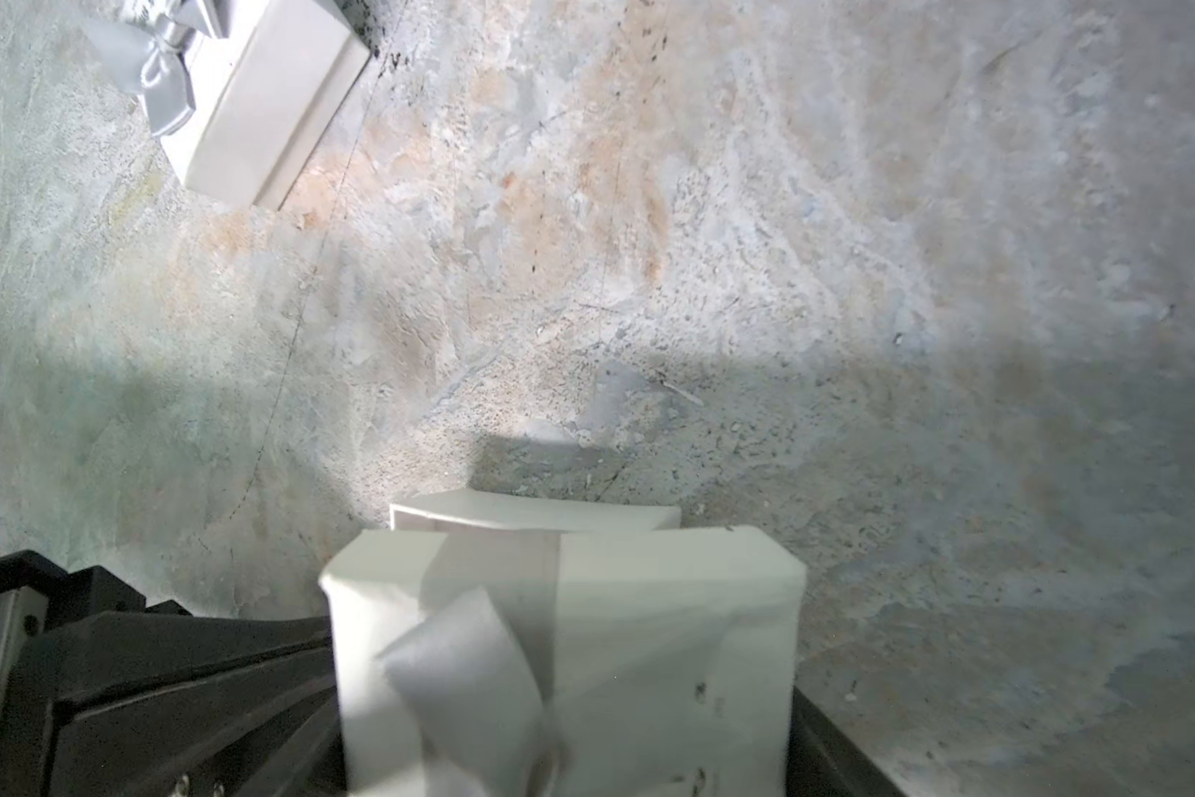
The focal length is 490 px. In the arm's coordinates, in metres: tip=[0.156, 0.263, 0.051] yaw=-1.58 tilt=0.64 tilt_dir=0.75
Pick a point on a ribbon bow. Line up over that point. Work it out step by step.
Ribbon bow: at (138, 52)
Spot straight below the gripper: (558, 710)
Gap right in the image ≈ -0.169 m
Gap up in the image ≈ 0.173 m
Image right, in the arm's axes = (cos(yaw), sin(yaw)) = (cos(-1.58), sin(-1.58)) = (-0.009, -1.000)
Image up, in the arm's axes = (-sin(yaw), cos(yaw)) = (1.000, -0.009)
Move = gap right × image right + gap up × image up = -0.169 × (-0.009, -1.000) + 0.173 × (1.000, -0.009) = (0.175, 0.167) m
Goal = tip + move = (0.156, 0.263) + (0.175, 0.167) = (0.331, 0.430) m
Length of the move = √(0.175² + 0.167²) = 0.242 m
Already lined up (within 0.02 m)? 0.242 ≥ 0.02, so no
